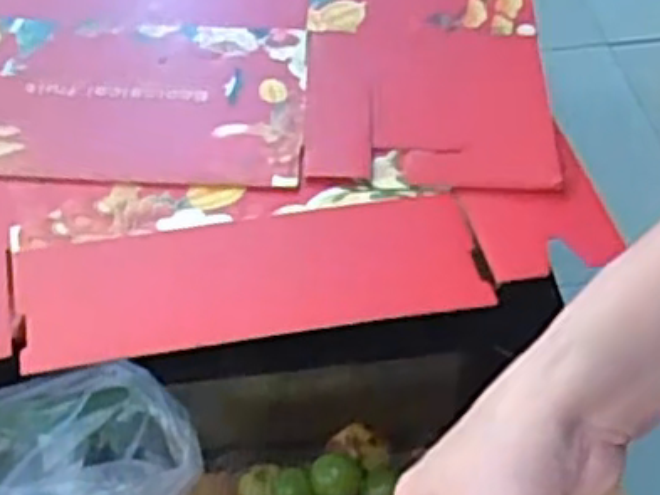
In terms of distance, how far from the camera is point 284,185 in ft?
1.897

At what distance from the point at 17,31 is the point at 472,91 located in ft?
0.949

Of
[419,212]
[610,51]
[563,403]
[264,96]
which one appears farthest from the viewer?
[610,51]

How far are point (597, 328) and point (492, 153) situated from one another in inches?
9.60

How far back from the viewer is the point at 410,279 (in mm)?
540

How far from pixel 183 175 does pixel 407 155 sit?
5.02 inches

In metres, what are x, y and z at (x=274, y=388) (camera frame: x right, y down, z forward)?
(-0.036, 0.092, 0.681)

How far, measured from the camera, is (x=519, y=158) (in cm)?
60.9

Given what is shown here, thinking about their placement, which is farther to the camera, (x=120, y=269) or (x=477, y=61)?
(x=477, y=61)

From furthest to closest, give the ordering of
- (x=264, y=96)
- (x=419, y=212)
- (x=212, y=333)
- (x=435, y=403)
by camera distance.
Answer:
(x=435, y=403), (x=264, y=96), (x=419, y=212), (x=212, y=333)

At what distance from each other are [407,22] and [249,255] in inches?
9.21

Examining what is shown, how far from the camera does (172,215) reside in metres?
0.561

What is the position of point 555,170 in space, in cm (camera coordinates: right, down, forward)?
(12.5, -4.3, 59.5)

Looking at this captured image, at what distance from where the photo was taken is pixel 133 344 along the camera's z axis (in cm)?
50.1

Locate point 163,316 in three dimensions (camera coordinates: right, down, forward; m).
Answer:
(-0.082, 0.034, 0.512)

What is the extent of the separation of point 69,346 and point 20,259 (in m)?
0.065

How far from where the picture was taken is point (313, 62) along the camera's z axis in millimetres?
669

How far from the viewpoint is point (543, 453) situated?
37.8cm

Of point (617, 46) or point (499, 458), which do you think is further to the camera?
point (617, 46)

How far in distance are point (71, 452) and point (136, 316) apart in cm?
14.4

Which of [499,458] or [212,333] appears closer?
[499,458]

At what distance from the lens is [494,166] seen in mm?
605

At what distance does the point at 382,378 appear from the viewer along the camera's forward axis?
0.694 metres
